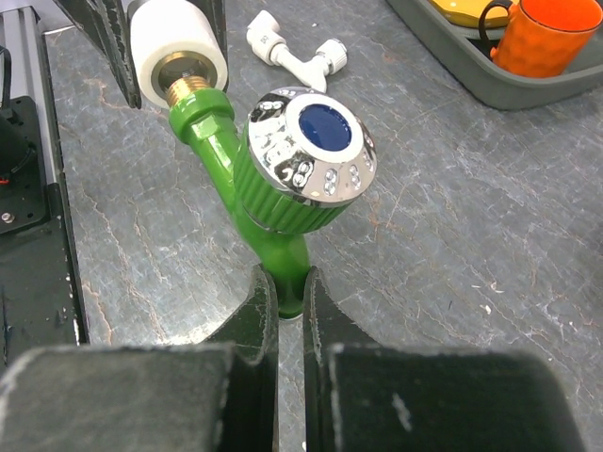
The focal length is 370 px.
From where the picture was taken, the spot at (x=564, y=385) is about 12.3 in away.
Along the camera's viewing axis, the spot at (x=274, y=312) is 4.0 in out.
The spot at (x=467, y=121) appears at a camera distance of 17.7 in.
